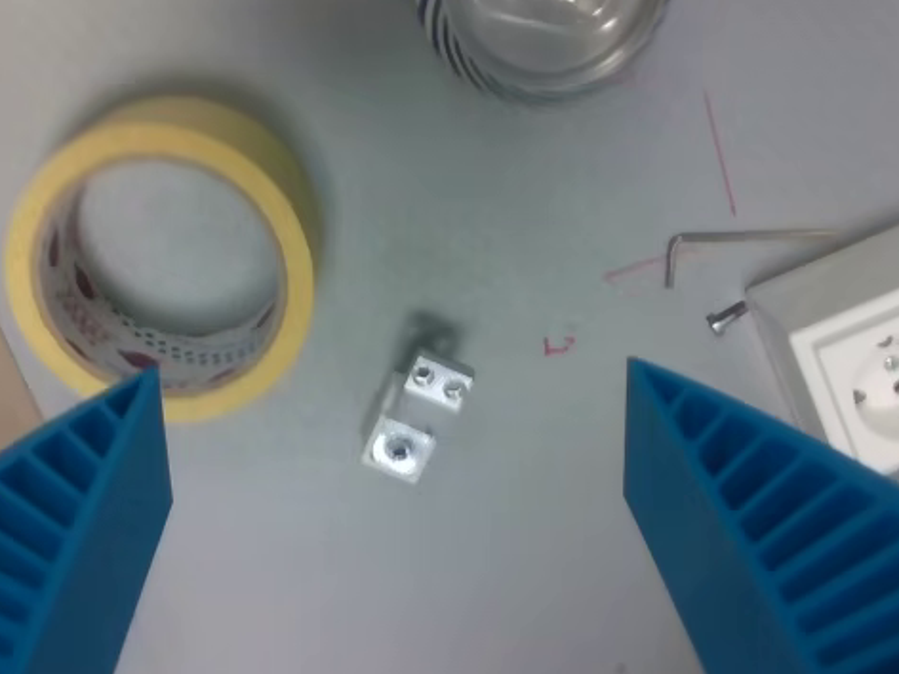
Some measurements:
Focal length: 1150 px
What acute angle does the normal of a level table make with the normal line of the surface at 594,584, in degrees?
~0°.
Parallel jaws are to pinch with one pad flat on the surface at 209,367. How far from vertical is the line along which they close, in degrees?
~88°.
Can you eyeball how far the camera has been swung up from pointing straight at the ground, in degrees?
~21°.
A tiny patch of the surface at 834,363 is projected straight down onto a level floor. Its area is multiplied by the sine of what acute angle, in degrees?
~84°.
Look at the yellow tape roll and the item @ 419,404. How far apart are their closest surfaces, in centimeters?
~4.1 centimetres.
